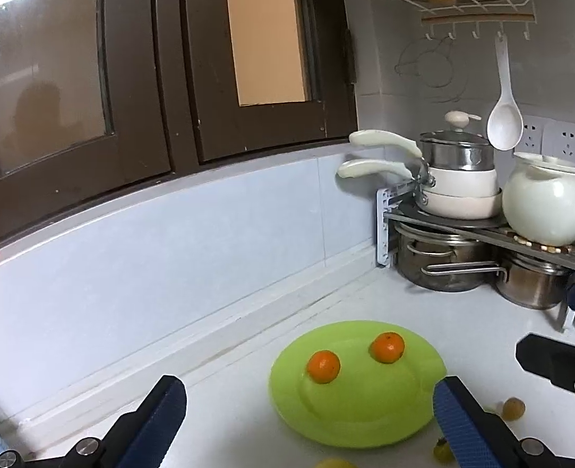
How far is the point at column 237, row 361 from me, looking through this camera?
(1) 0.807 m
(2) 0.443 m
2
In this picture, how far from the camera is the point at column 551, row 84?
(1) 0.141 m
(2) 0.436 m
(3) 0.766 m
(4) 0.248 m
2
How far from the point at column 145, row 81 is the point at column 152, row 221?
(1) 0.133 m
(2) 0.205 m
2
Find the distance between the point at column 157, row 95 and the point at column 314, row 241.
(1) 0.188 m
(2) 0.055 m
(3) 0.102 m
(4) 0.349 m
4
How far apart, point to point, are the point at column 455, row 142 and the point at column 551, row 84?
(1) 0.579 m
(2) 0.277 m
2
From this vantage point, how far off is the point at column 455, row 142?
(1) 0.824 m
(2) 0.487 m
2
